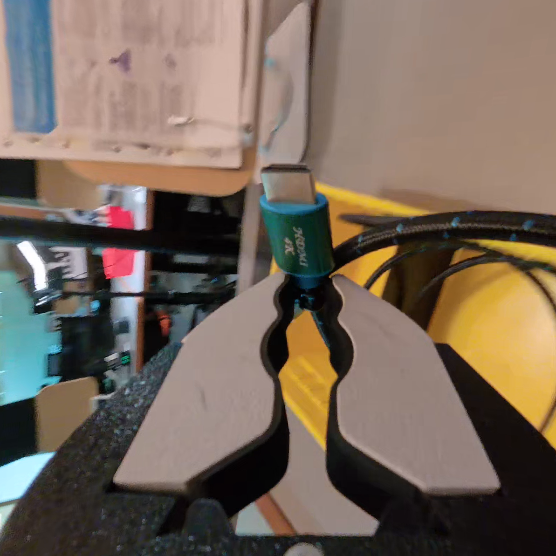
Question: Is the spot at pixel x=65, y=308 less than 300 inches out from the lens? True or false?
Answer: True.

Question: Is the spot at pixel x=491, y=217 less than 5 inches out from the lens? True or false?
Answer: True.

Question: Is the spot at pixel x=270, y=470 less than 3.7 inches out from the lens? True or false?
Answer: True.

